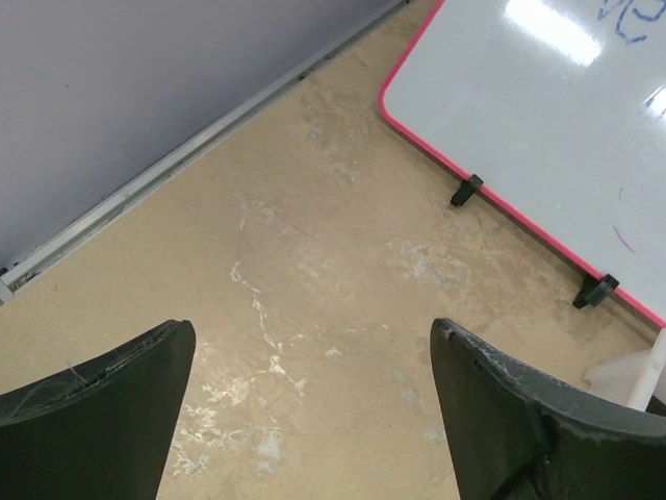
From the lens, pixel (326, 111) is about 0.471m away.
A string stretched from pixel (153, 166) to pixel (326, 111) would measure 0.184m.
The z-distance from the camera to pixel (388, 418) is 0.363m.
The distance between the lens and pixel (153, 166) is 0.441m.
